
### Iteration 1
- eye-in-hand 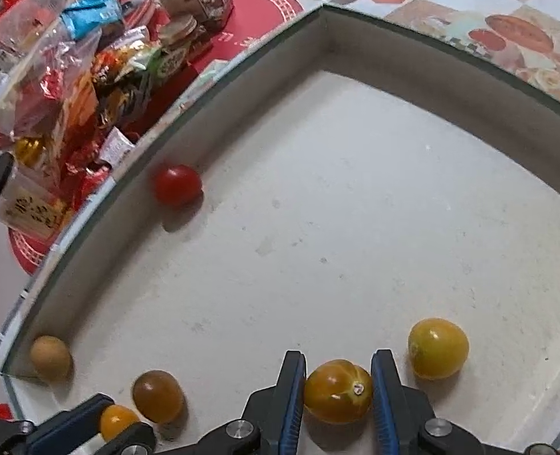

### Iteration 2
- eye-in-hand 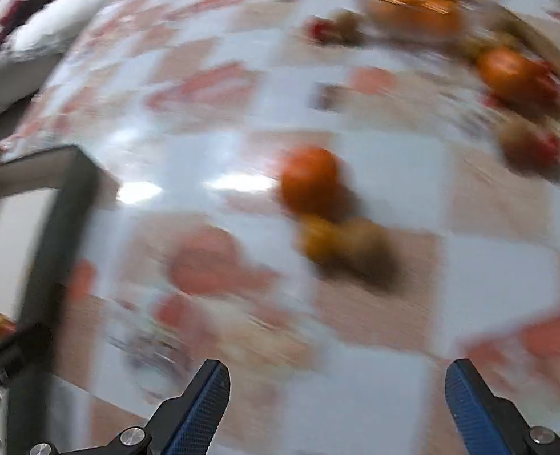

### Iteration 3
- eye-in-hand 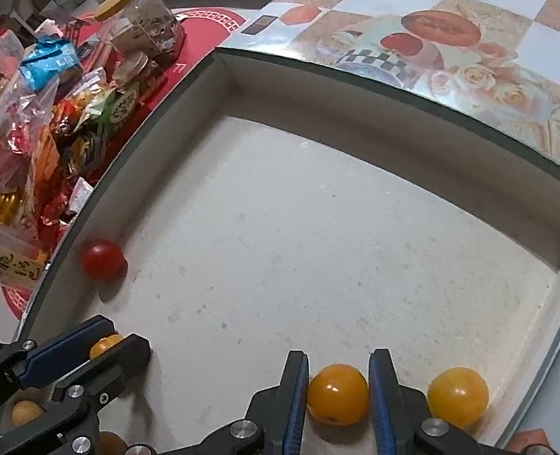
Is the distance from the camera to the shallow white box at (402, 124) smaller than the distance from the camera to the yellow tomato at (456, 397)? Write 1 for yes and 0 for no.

0

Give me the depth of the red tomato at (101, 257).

174 mm

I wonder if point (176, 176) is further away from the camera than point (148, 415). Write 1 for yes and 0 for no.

1

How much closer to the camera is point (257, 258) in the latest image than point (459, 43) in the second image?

62 mm

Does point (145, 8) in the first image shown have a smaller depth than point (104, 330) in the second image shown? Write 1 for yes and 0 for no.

0

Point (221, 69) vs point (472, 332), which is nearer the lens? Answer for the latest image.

point (472, 332)

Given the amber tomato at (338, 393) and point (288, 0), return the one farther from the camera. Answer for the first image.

point (288, 0)

